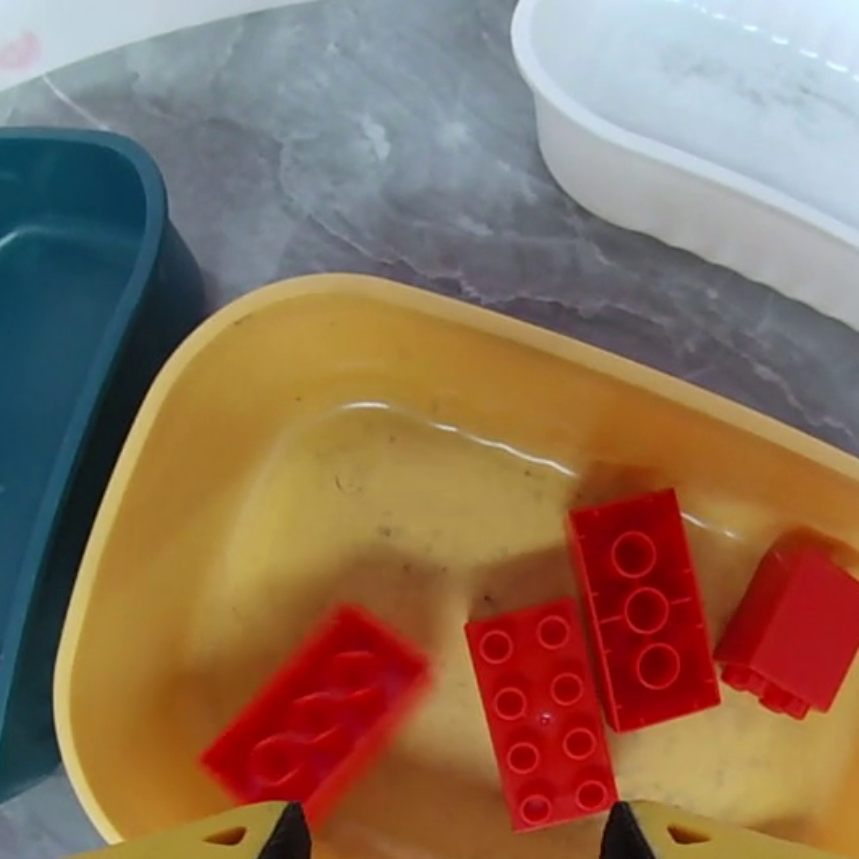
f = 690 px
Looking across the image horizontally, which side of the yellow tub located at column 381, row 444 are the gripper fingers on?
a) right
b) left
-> a)
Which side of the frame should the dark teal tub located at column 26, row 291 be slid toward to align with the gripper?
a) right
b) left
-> a)
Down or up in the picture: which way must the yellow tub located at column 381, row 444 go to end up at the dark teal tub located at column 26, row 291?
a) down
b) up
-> b)
